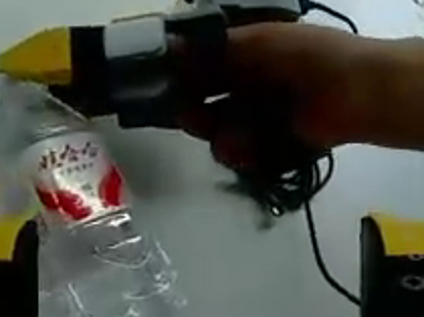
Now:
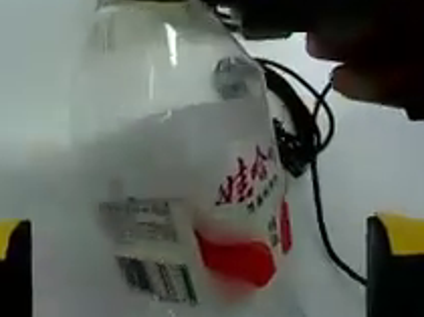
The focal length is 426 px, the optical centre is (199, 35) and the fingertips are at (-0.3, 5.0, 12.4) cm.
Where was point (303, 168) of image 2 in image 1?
[296, 207]
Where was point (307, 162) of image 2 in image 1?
[302, 202]
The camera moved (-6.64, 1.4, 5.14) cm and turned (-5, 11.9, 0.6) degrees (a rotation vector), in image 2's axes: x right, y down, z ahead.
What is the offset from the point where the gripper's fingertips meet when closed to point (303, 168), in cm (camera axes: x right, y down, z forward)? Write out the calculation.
Same point in image 1: (296, 207)
Lens distortion: large, but it mostly cancels out here
With the camera's turn undone = (296, 207) rotated by (5, -11.9, -0.6) degrees = (206, 161)
Disparity in x = 206 - 303 = -97 px
Pixels from centre = 206 - 199 = 7 px
Depth = (focal length · move right - pixels from centre · move ahead) / disparity = (426 · (-6.64) - 7 · 5.14) / (-97) = (-2828.64 - 35.98) / (-97) = -2864.62 / (-97) = 29.5 cm
Right of the camera ≈ 7.7 cm
Down from the camera ≈ 9.8 cm
From the fingertips = (right, down, depth) - fingertips = (7.7, 9.8, 29.5) - (-0.3, 5.0, 12.4) = (8.0, 4.8, 17.1) cm
Between the fingers? no
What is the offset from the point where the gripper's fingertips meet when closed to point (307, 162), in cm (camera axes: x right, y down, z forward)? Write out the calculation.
Same point in image 1: (302, 202)
Lens distortion: large, but it mostly cancels out here
With the camera's turn undone = (302, 202) rotated by (5, -11.9, -0.6) degrees = (211, 156)
Disparity in x = 211 - 307 = -96 px
Pixels from centre = 211 - 199 = 12 px
Depth = (focal length · move right - pixels from centre · move ahead) / disparity = (426 · (-6.64) - 12 · 5.14) / (-96) = (-2828.64 - 61.68) / (-96) = -2890.32 / (-96) = 30.1 cm
Right of the camera ≈ 8.1 cm
Down from the camera ≈ 9.5 cm
From the fingertips = (right, down, depth) - fingertips = (8.1, 9.5, 30.1) - (-0.3, 5.0, 12.4) = (8.4, 4.5, 17.7) cm
Between the fingers? no
